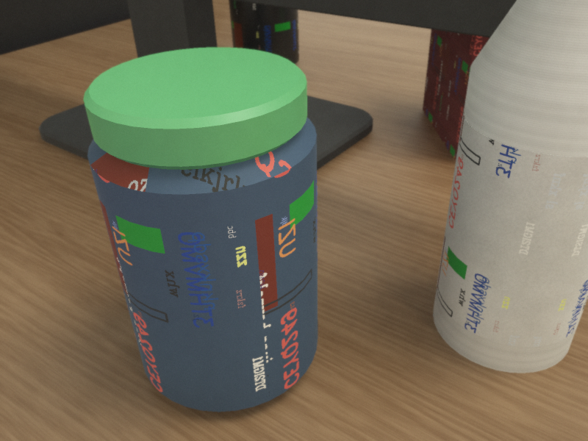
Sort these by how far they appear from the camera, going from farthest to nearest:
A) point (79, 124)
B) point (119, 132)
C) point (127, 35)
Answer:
point (127, 35) → point (79, 124) → point (119, 132)

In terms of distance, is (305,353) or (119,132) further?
(305,353)

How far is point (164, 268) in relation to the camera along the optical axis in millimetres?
165

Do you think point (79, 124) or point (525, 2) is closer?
point (525, 2)

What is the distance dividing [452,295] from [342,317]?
0.052 m

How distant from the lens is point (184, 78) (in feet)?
0.549

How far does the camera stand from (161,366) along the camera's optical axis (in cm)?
19.5

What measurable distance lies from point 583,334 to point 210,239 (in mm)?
174

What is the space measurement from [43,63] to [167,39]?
0.294 meters

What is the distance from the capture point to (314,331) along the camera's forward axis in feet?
0.701

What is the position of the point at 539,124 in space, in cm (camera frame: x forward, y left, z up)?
(16.3, -7.4, 2.9)

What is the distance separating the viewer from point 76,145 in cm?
38.6

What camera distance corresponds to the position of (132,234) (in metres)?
0.162

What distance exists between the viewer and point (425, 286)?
0.865ft

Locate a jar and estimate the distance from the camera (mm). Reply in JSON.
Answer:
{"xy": [212, 218], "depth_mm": 153}

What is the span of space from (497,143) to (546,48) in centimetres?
3.1

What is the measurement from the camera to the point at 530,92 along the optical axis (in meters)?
0.161

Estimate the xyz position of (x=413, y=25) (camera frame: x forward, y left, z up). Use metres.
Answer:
(0.277, -0.061, 0.100)
